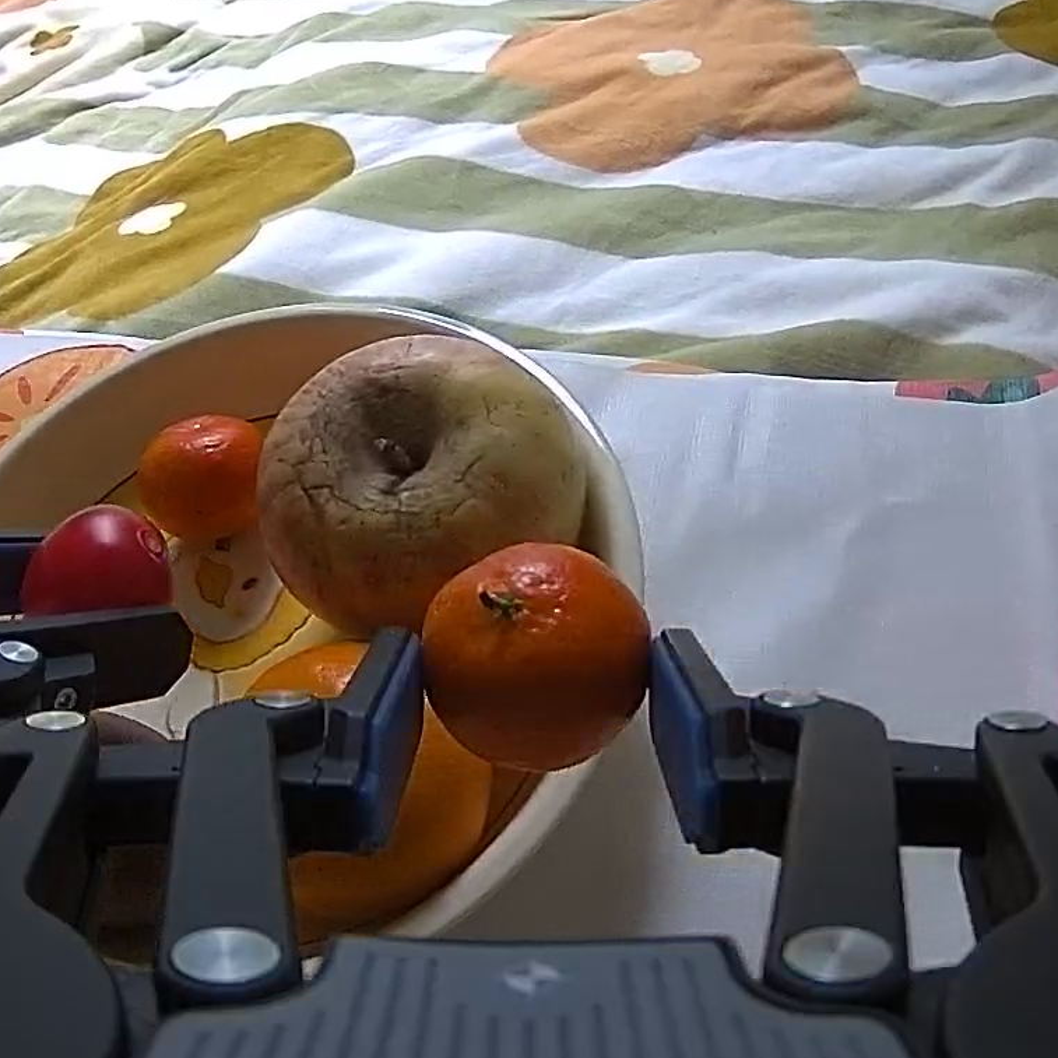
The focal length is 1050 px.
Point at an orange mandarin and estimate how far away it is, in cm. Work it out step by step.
Pixel: (535, 657)
Endpoints: (448, 732), (621, 582)
Size in pixels = √((621 - 448)² + (732 - 582)²) = 229 px
Physical size ≈ 3.1 cm
Distance = focal length × physical size / size in pixels = 1050 × 3.1 / 229 = 14.2 cm
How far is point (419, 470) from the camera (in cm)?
21.6
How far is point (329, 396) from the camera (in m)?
0.223
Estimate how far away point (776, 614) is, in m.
0.243
